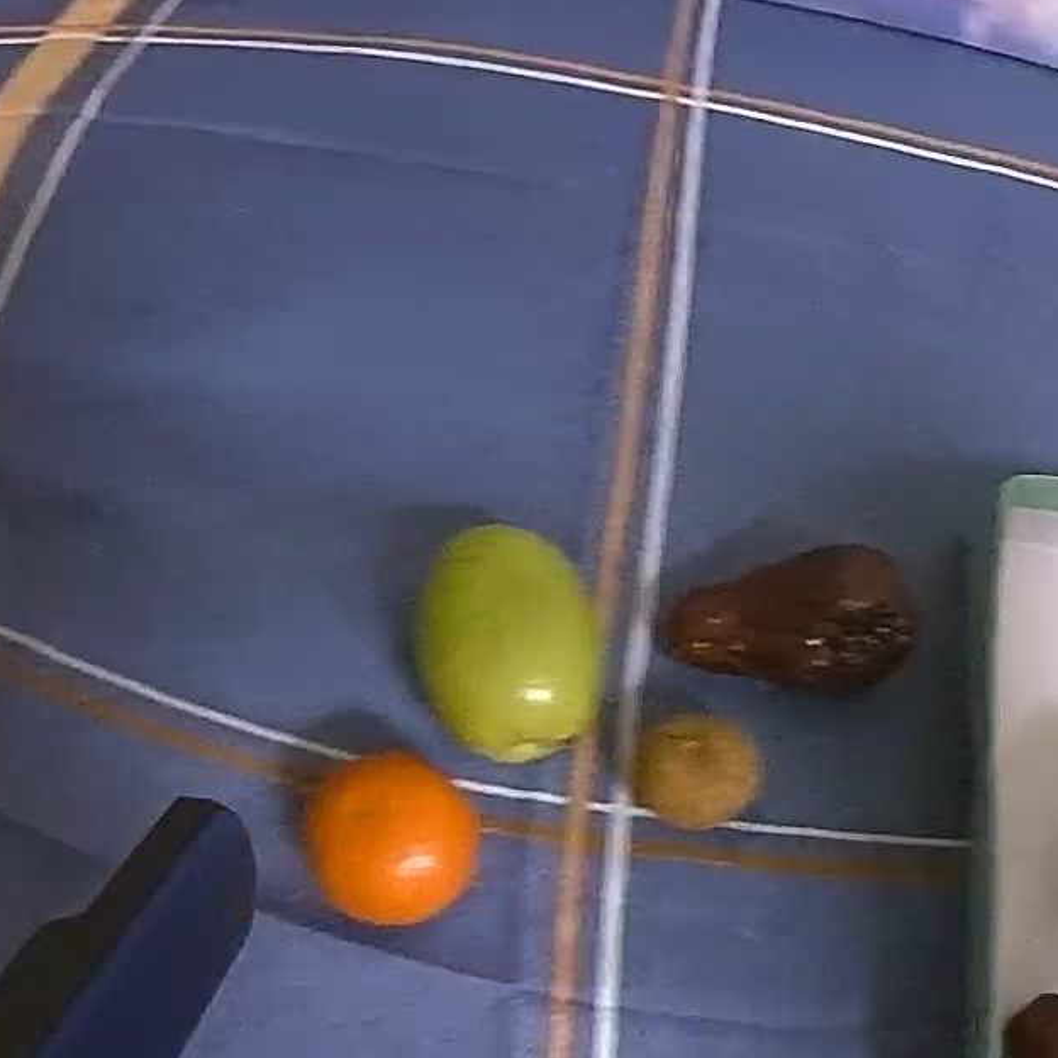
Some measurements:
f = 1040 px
In the camera image, which one lacks the other on its right side: the dark brown fruit at (824, 621) or the green fruit at (504, 621)?

The dark brown fruit

Suppose the orange at (390, 835) is moved to where the dark brown fruit at (824, 621) now sits. Which way does it go in the image, right or left?

Right

If you crop this photo from the bottom edge upward, is the orange at (390, 835) the last of the two to be cut away, compared with the green fruit at (504, 621)?

No

If pixels are streamed from the bottom row upward, does the green fruit at (504, 621) arrive before the orange at (390, 835)?

No

